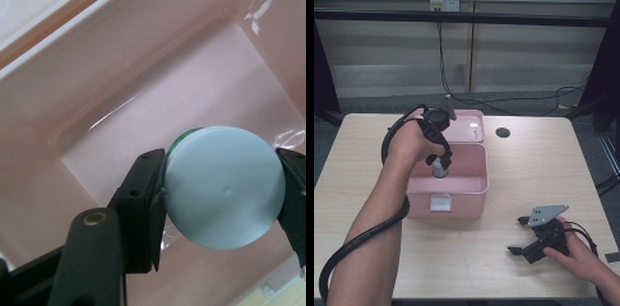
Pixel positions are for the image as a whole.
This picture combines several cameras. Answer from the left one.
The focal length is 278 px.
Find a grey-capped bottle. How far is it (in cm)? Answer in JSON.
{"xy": [222, 185], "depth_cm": 9.0}
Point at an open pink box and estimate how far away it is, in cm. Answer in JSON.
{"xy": [7, 127], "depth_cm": 17.2}
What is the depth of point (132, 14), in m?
0.158
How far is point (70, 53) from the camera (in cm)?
14.8
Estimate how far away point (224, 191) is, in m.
0.090
